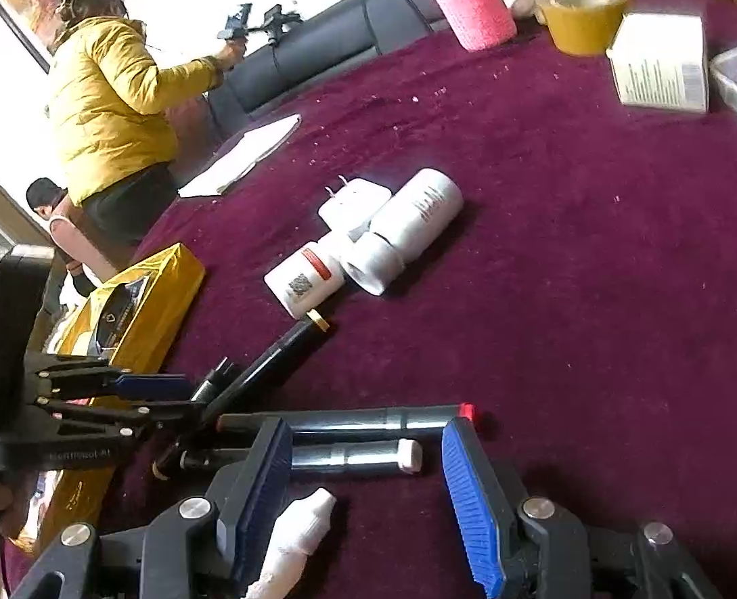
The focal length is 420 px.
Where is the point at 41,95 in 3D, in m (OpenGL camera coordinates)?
(-2.001, 1.305, -1.742)

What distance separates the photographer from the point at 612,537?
66 millimetres

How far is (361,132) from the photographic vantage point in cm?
42.4

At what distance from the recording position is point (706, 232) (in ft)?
0.48

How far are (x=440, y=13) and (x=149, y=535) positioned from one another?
150.1 cm

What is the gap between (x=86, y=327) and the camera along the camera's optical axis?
0.46m

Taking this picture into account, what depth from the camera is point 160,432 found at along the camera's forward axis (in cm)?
26.4

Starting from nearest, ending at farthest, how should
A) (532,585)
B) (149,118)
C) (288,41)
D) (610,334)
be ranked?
(532,585), (610,334), (149,118), (288,41)

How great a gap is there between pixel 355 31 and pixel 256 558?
1.56 meters

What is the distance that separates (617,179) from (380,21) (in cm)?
135.7

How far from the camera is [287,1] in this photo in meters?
1.39

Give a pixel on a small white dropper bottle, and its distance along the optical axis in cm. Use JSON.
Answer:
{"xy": [290, 547], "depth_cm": 14.0}

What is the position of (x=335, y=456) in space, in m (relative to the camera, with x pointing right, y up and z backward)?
(-0.014, -0.064, -0.163)

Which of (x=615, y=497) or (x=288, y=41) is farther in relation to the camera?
(x=288, y=41)

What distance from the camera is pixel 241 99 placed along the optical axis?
1527 mm

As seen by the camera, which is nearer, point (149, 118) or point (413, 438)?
point (413, 438)

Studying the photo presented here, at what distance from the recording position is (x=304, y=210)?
1.191 ft

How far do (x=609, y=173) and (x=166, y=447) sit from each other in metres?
0.33
